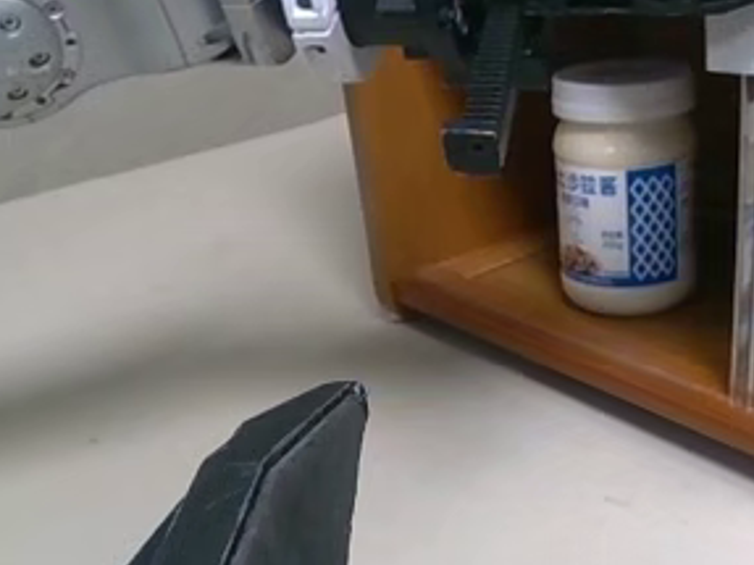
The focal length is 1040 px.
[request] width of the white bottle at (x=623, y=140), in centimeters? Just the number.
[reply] 5.0
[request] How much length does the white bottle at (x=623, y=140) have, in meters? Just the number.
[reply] 0.094
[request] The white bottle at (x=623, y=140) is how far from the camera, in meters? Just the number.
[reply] 0.375
